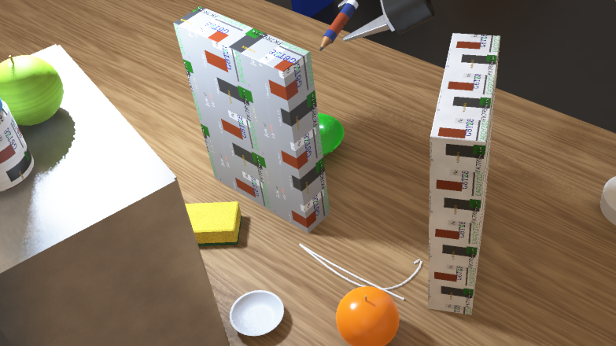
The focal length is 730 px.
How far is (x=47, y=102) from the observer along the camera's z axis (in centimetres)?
81.3

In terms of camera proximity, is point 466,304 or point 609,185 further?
point 609,185

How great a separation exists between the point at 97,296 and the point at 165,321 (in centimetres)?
11.1

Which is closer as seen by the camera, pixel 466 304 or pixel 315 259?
pixel 466 304

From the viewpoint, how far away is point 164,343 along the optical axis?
2.891 feet

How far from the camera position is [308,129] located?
1010 millimetres

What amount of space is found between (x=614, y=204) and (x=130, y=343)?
70.3 cm

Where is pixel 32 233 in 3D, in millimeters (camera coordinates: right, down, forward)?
(-270, 60, 718)

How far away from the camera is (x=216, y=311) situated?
90.9 centimetres

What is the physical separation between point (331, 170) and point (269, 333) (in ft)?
1.081

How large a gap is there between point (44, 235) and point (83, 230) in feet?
0.126

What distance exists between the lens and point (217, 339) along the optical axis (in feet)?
3.086

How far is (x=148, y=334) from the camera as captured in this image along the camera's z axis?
0.856 meters

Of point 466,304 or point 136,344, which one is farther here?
point 466,304

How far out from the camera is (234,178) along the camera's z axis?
3.896ft

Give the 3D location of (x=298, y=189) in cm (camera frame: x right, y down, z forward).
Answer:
(-1.4, 2.4, 106.5)

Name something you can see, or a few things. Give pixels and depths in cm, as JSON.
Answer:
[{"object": "box", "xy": [257, 114], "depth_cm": 101.9}, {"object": "sponge", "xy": [215, 222], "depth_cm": 111.6}]

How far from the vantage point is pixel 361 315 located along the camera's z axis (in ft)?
3.024
